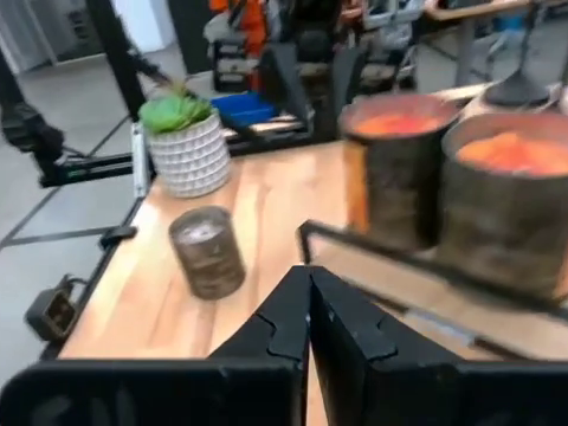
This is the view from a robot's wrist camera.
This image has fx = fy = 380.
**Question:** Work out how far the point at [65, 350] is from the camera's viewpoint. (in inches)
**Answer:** 17.3 inches

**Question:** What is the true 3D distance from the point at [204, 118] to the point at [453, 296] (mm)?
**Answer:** 537 millimeters

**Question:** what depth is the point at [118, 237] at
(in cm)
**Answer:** 61.8 centimeters

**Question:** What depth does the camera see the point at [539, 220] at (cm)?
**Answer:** 17.4 centimeters

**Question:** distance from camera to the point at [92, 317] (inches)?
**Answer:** 18.9 inches

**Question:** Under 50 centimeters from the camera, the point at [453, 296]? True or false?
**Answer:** true

